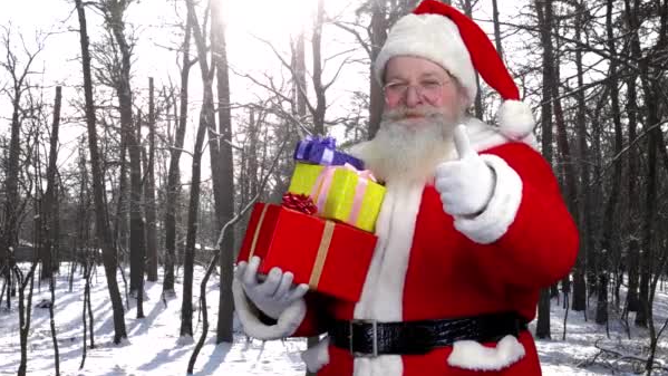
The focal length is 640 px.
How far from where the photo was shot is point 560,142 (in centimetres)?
1276

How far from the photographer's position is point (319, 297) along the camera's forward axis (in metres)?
2.29

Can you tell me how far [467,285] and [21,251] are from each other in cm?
3714

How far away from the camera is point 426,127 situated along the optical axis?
2119 mm

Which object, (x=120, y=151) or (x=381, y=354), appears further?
(x=120, y=151)

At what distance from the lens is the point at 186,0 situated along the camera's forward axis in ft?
34.6

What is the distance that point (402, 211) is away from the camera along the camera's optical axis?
2064mm

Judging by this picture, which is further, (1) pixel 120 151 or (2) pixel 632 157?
(1) pixel 120 151

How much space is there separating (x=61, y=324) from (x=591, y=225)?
46.7 ft

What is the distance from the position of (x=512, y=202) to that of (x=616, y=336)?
13.4 meters

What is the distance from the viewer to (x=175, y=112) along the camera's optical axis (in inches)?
686

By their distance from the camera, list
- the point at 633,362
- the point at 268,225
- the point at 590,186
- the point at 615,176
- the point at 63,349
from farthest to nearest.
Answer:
the point at 615,176 → the point at 63,349 → the point at 633,362 → the point at 590,186 → the point at 268,225

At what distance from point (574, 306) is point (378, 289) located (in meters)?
17.3

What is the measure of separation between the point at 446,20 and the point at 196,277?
95.6ft

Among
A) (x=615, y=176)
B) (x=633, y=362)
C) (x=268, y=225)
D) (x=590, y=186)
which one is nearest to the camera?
(x=268, y=225)

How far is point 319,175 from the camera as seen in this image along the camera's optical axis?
2.12m

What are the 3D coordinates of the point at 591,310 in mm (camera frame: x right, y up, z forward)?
(7339, -3495, 18212)

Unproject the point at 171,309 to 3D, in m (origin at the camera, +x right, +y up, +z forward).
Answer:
(-4.29, -3.20, 16.88)

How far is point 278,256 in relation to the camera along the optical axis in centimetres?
189

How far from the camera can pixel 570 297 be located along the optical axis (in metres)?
22.9

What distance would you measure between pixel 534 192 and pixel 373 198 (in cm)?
53

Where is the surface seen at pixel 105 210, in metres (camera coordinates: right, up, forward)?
(-4.05, -0.40, 11.35)
